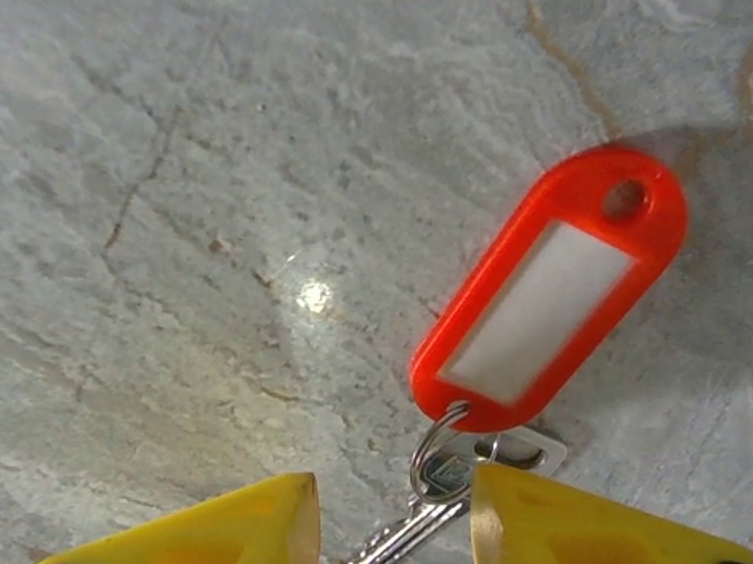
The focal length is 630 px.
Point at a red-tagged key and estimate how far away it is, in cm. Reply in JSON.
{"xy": [599, 228], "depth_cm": 7.9}
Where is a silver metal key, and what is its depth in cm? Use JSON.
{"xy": [527, 449], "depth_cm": 10.7}
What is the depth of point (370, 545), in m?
0.118
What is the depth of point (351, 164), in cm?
7.2
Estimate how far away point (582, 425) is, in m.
0.106
